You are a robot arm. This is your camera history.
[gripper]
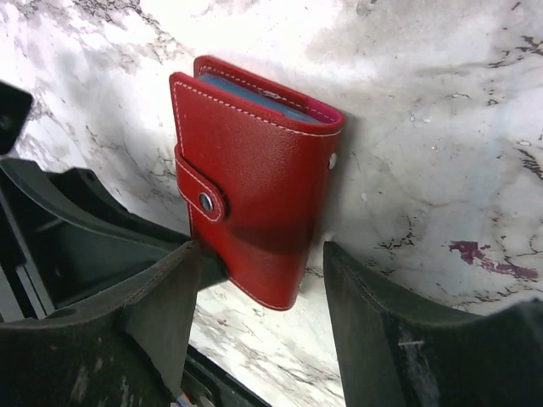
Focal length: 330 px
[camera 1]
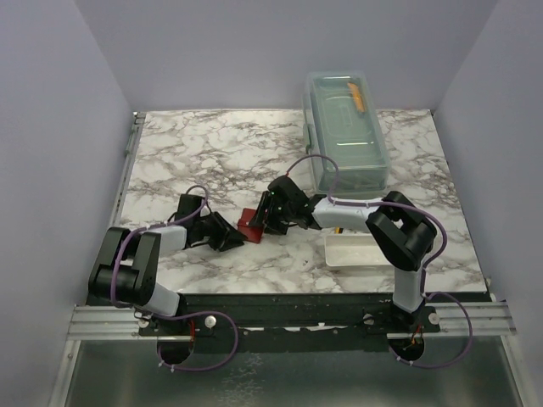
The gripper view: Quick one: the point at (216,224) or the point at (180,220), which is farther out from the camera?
The point at (180,220) is further away.
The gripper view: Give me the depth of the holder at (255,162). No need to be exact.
The depth is 12 centimetres.
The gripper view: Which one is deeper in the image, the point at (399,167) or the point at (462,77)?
The point at (399,167), by depth.
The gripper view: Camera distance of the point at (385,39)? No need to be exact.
That's 10 centimetres.
